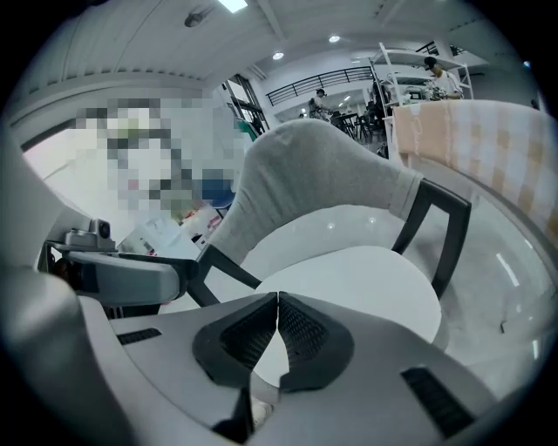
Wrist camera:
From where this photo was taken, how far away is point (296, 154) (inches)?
13.1 inches

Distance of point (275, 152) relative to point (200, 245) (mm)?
1477 millimeters

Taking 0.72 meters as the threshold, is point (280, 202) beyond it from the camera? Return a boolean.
False

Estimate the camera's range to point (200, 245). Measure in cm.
141.5 centimeters

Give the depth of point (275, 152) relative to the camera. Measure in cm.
33.8 centimeters

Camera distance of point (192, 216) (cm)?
150.0 centimeters

